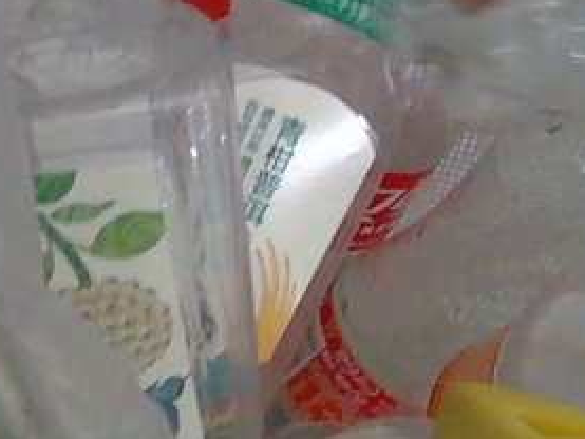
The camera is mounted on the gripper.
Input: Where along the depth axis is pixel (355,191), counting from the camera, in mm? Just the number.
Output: 225
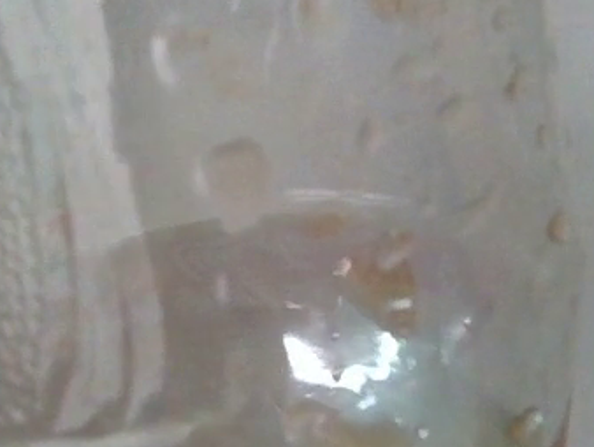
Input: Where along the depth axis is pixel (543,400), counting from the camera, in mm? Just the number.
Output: 198
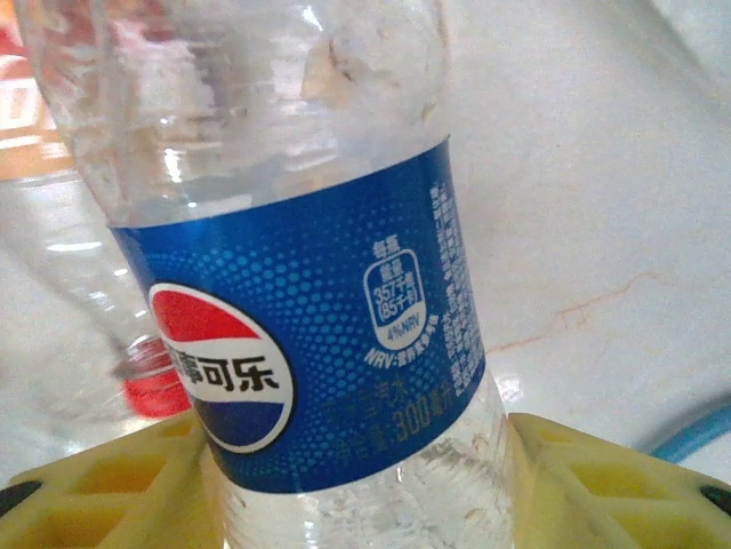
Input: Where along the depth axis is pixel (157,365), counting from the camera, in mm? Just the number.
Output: 147
